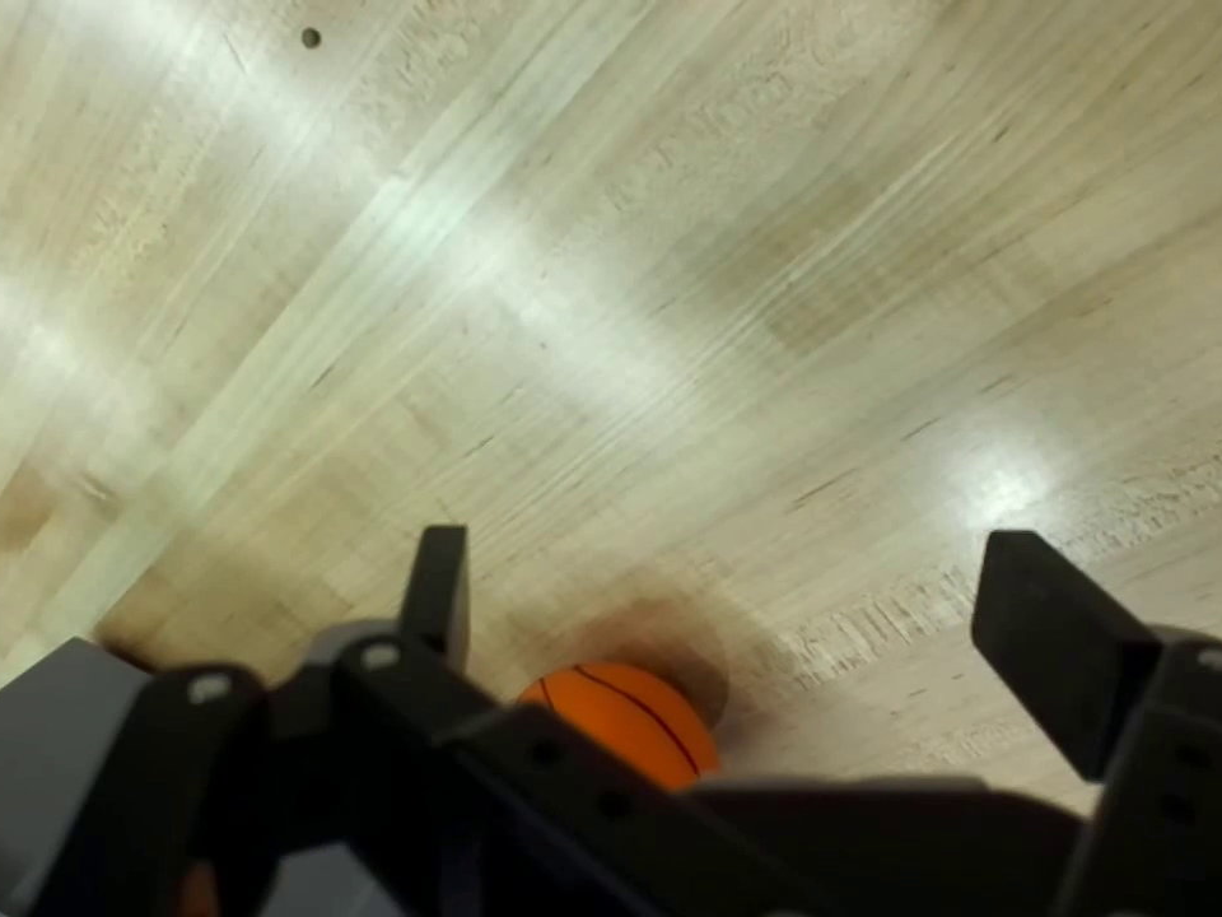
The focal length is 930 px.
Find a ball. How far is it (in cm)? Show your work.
Location: (625, 716)
Endpoints: (558, 669), (718, 765)
Span in the image = sqrt((718 - 558)^2 + (765 - 669)^2) = 187 px
True span: about 6.7 cm
Depth = focal length * true span / span in the image = 930 * 6.7 / 187 = 33.3 cm
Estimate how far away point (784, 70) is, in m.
0.251
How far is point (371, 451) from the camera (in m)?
0.368
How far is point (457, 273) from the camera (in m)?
0.315
